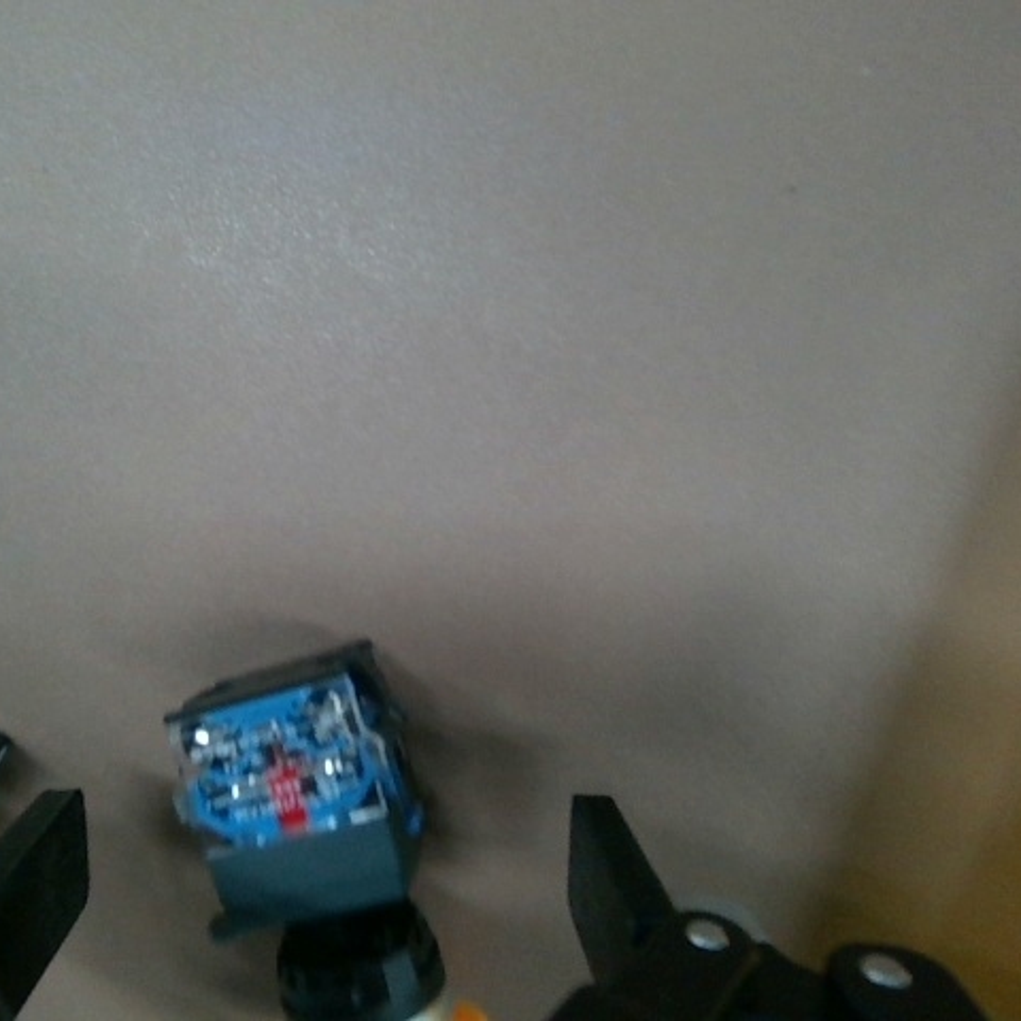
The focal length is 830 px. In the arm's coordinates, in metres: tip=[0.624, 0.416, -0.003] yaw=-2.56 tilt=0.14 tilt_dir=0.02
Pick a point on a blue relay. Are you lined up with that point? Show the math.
Blue relay: at (296, 798)
Going straight down, the gripper lands at: (336, 813)
Error right in the image: about -0.001 m
Error up in the image: about 0.015 m
Image right, in the arm's axes = (cos(yaw), sin(yaw)) = (cos(-2.56), sin(-2.56)) = (-0.836, -0.549)
Image up, in the arm's axes = (-sin(yaw), cos(yaw)) = (0.549, -0.836)
Move = error right * image right + error up * image up = -0.001 * (-0.836, -0.549) + 0.015 * (0.549, -0.836) = (0.009, -0.012) m
Target = tip + move = (0.624, 0.416) + (0.009, -0.012) = (0.633, 0.404) m
Length of the move = sqrt(0.009^2 + (-0.012)^2) = 0.015 m
Lined up (within 0.02 m)? 0.015 < 0.02, so yes
